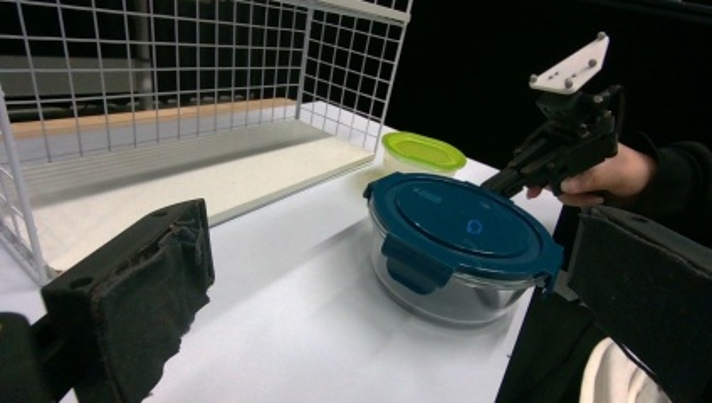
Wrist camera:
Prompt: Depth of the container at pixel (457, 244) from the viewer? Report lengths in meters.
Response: 0.255m, roughly.

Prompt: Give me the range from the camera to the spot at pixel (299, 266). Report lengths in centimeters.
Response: 29.8cm.

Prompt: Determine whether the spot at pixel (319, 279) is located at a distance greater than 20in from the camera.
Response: No

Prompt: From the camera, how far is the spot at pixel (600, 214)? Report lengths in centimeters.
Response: I'd say 8.2cm.

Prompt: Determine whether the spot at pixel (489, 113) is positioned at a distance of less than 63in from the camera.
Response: Yes

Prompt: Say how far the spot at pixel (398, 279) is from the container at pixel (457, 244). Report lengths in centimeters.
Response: Looks like 5.0cm.

